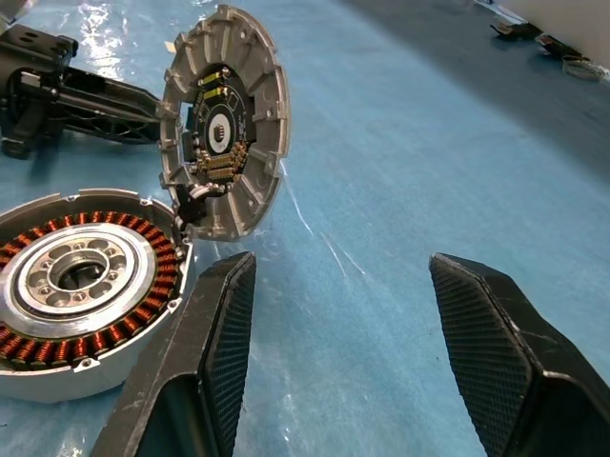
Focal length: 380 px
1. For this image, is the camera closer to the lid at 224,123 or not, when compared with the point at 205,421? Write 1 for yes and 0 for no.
0
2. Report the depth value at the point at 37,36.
Around 22.8 centimetres
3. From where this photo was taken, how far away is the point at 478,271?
Around 8.4 centimetres
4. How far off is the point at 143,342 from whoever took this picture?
Around 13.9 centimetres
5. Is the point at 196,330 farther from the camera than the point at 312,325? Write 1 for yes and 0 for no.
0
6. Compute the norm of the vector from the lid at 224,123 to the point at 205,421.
Around 12.1 centimetres
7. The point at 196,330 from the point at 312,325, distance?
Around 12.3 centimetres
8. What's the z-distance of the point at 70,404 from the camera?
Around 14.9 centimetres
